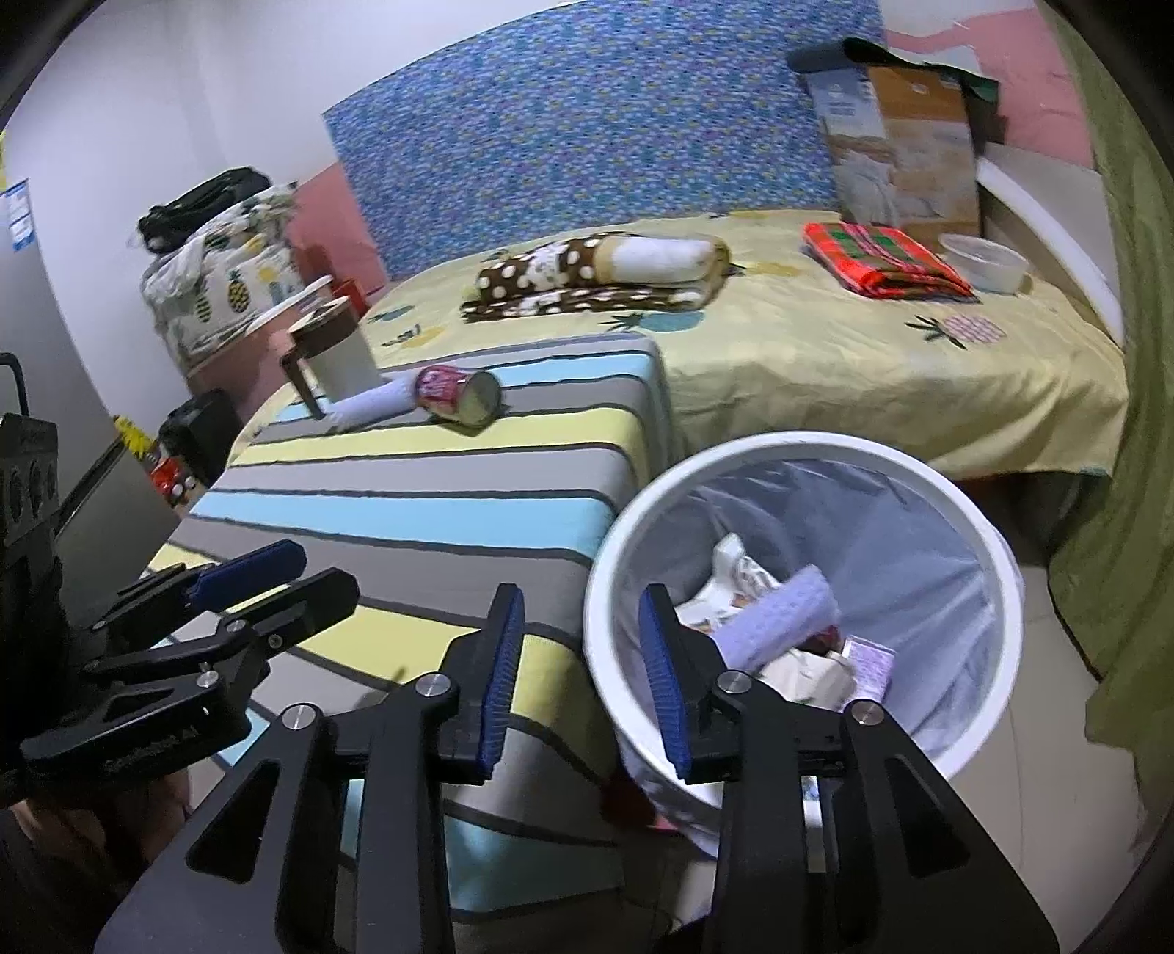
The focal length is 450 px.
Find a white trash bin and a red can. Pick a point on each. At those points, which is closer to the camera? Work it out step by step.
White trash bin: at (923, 574), depth ≈ 22.1 cm
Red can: at (450, 392), depth ≈ 37.7 cm
Depths: 22.1 < 37.7
Closer: white trash bin
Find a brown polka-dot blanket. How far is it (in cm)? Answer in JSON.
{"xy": [605, 269], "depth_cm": 72.1}
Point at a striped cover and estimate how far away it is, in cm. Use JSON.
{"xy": [434, 514], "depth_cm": 32.3}
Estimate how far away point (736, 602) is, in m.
0.299
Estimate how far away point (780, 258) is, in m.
0.807
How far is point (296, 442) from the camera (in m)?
0.509
